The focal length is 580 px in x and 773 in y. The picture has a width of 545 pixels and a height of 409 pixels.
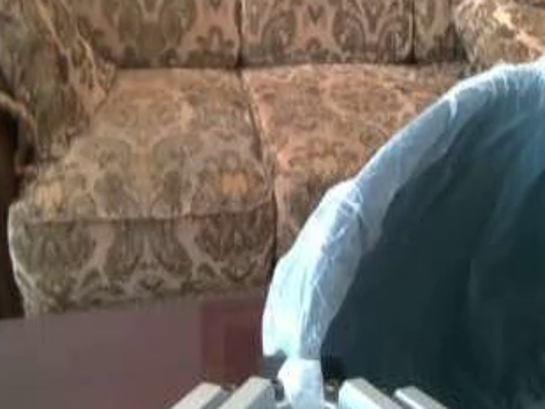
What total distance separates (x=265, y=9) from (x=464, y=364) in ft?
4.824

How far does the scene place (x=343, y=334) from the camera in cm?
23.2

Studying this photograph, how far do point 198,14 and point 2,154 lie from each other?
2.231 feet

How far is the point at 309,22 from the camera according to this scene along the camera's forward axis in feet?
5.554

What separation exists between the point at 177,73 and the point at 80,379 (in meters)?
1.018

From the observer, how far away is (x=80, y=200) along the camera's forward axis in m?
1.134

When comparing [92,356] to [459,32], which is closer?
[92,356]

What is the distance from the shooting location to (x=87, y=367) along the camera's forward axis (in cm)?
70.4

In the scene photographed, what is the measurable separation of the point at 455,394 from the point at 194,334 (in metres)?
0.504

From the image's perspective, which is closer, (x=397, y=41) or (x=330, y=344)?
(x=330, y=344)

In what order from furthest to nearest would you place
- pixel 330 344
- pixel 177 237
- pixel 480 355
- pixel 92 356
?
pixel 177 237 → pixel 92 356 → pixel 480 355 → pixel 330 344

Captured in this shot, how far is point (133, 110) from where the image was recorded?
54.92 inches

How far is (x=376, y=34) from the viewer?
5.709 feet

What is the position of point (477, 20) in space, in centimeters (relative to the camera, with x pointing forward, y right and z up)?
(163.3, 58.6, 39.9)

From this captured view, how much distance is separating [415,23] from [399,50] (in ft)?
0.264

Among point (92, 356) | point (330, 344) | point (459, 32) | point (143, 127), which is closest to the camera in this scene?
point (330, 344)

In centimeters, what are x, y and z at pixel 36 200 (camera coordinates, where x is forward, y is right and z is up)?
(113.1, -46.8, 0.8)

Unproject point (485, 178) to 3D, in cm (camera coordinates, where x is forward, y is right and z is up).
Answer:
(25.5, 9.5, 0.9)

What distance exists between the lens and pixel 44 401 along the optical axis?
661mm

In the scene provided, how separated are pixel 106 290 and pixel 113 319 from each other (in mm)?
430

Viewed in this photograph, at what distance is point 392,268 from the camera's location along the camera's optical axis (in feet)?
0.807

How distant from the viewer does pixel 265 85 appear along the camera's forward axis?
1.571m
